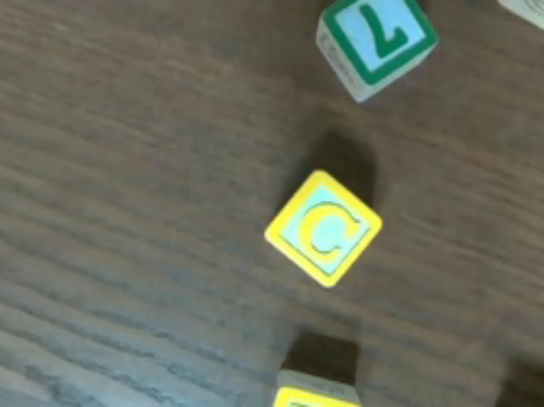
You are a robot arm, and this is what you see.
How much is the width of the yellow cube at pixel (324, 228)?
Answer: About 2.9 centimeters.
How far away does the yellow cube at pixel (324, 228) sit from the point where this was shot?
Answer: About 23.8 centimeters.
